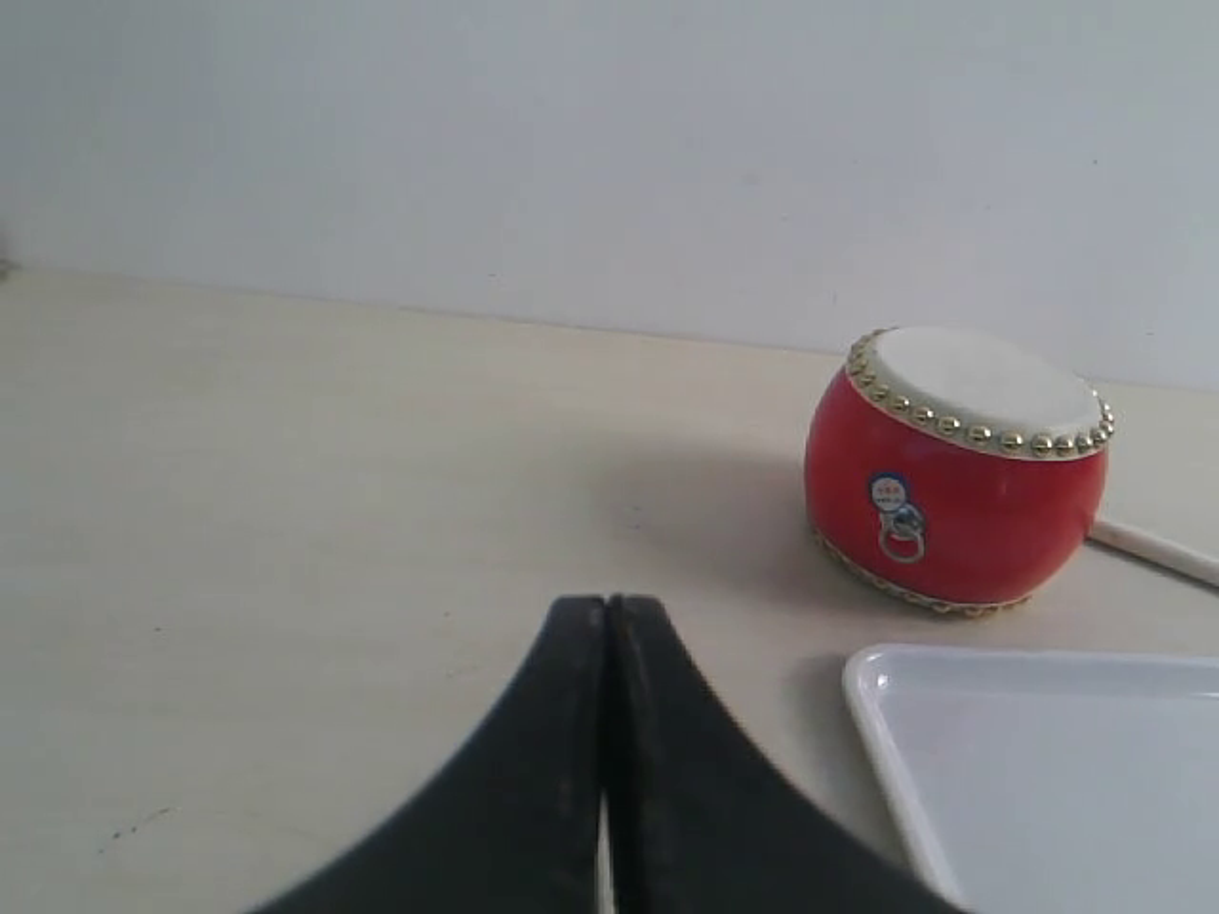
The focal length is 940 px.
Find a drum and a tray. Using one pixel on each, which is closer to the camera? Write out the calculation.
Drum: at (953, 471), depth ≈ 44.3 cm
Tray: at (896, 764), depth ≈ 38.7 cm
Depths: 38.7 < 44.3
Answer: tray
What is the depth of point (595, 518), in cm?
52.0
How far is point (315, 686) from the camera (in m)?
0.387
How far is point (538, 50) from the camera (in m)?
0.620
